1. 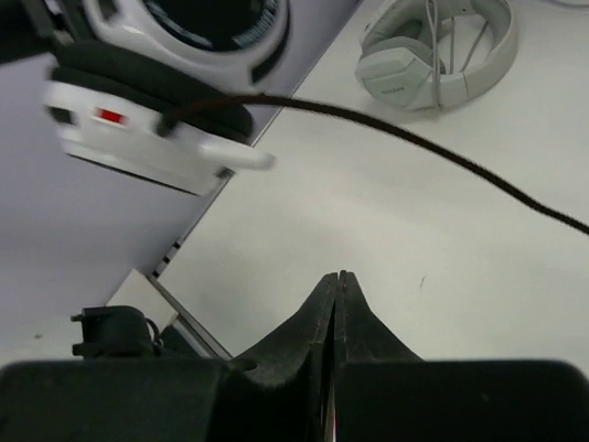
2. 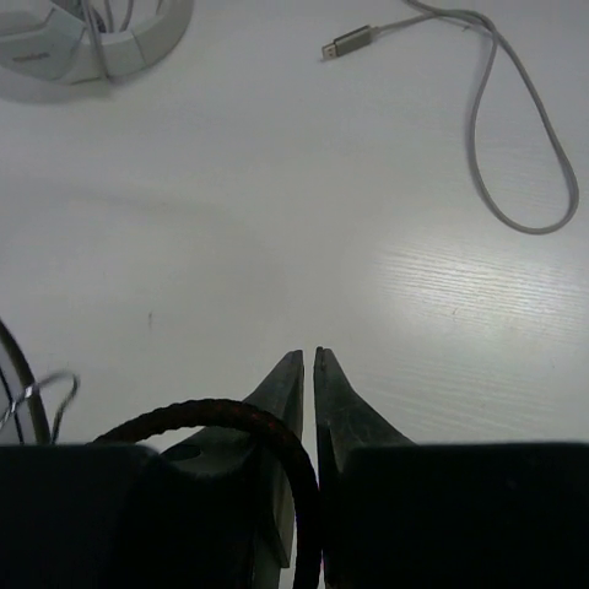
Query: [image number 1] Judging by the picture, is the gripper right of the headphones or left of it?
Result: left
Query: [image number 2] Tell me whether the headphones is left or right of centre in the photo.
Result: left
